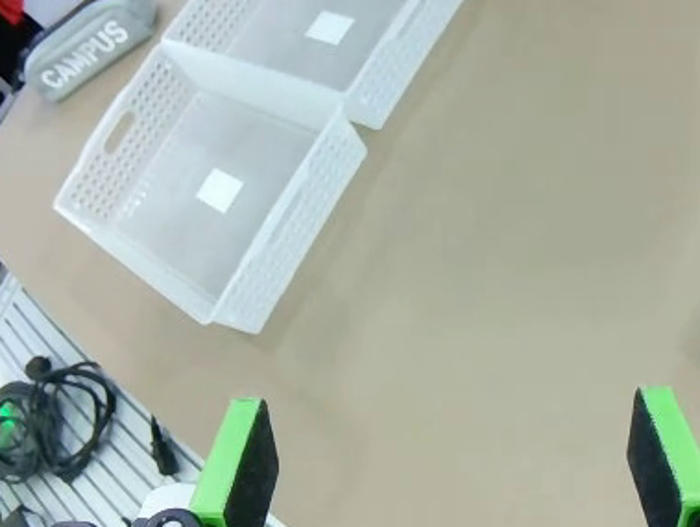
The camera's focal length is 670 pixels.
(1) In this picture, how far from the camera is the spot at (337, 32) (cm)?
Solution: 68.0 cm
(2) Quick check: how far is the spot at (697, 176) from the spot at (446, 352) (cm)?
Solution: 23.3 cm
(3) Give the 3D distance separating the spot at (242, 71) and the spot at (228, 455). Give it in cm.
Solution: 54.6 cm
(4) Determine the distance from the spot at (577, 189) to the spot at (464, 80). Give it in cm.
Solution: 15.7 cm
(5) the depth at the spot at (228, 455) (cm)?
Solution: 12.8 cm
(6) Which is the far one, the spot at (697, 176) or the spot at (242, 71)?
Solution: the spot at (242, 71)
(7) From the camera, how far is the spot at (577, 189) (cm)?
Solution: 49.5 cm
